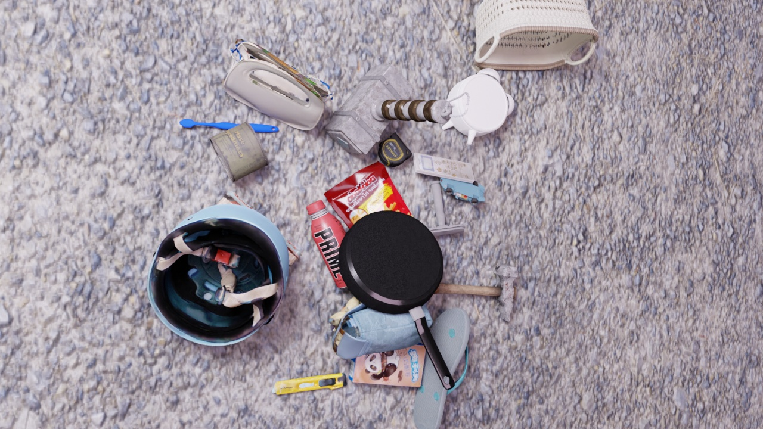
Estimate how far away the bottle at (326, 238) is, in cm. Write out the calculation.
Endpoints: (306, 207), (346, 287)
True size ≈ 17.7 cm
Apparent size = √((346 − 306)² + (287 − 207)²) = 89 px
Focal length ≈ 550 px
Distance from the camera = focal length × true size / apparent size = 550 × 17.7 / 89 = 109.4 cm
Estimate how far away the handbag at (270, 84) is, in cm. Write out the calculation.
Endpoints: (231, 54), (325, 106)
True size ≈ 19.1 cm
Apparent size = √((325 − 231)² + (106 − 54)²) = 107 px
Distance from the camera = focal length × true size / apparent size = 550 × 19.1 / 107 = 98.2 cm
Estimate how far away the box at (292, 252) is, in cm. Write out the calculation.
Endpoints: (223, 195), (298, 260)
True size ≈ 18.7 cm
Apparent size = √((298 − 223)² + (260 − 195)²) = 99 px
Distance from the camera = focal length × true size / apparent size = 550 × 18.7 / 99 = 103.9 cm
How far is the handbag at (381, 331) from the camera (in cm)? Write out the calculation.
Endpoints: (331, 339), (415, 322)
True size ≈ 16.5 cm
Apparent size = √((415 − 331)² + (339 − 322)²) = 86 px
Distance from the camera = focal length × true size / apparent size = 550 × 16.5 / 86 = 105.5 cm
